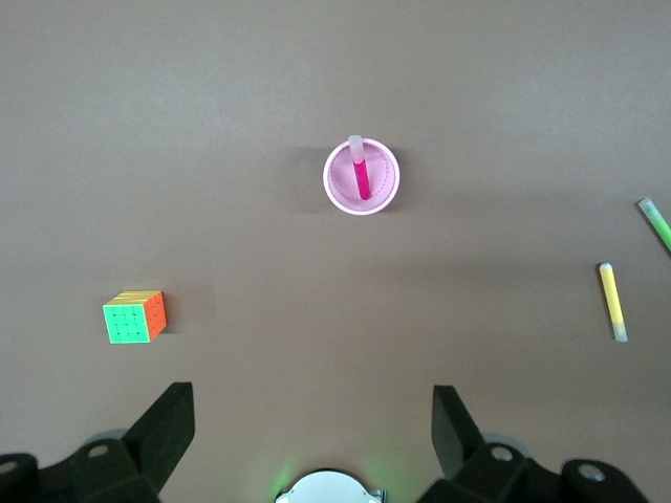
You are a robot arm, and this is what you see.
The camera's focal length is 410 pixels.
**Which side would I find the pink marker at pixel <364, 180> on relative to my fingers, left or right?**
Right.

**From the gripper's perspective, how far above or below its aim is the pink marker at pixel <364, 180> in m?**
Up 0.127 m.

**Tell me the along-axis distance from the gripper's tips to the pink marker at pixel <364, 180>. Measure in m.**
0.368 m.

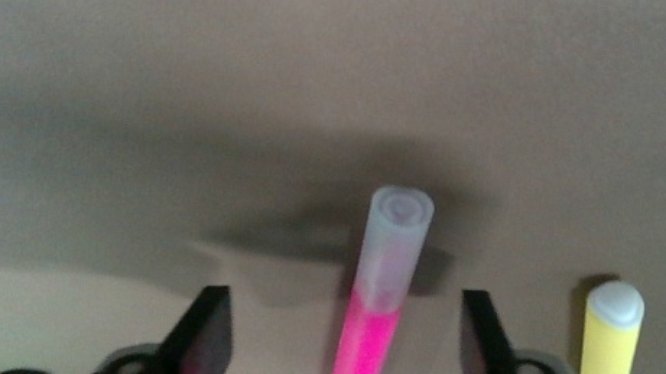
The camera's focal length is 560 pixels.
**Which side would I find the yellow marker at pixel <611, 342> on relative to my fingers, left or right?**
Right.

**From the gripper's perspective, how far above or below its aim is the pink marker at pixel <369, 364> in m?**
Down 0.011 m.

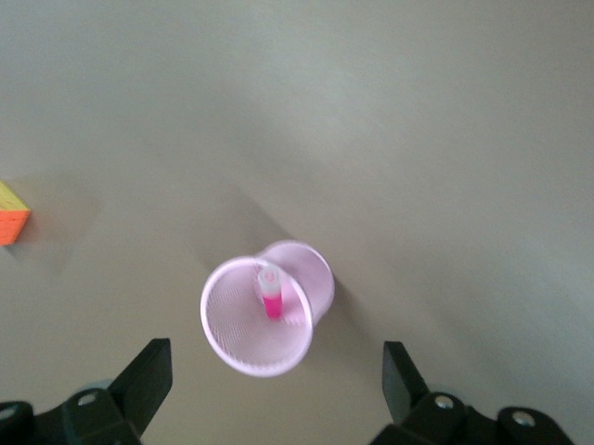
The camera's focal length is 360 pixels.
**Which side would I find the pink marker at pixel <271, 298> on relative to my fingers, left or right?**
Left.

